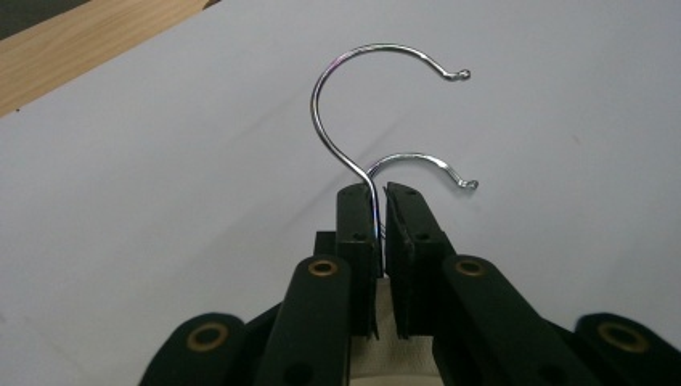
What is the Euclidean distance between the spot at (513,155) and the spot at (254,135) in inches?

5.1in.

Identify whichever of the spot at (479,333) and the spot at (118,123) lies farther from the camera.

The spot at (118,123).

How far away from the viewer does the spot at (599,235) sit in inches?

6.0in.

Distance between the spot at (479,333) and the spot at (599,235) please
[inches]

5.3in.

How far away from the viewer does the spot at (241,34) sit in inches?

8.2in.

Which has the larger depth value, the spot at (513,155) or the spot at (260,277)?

The spot at (513,155).

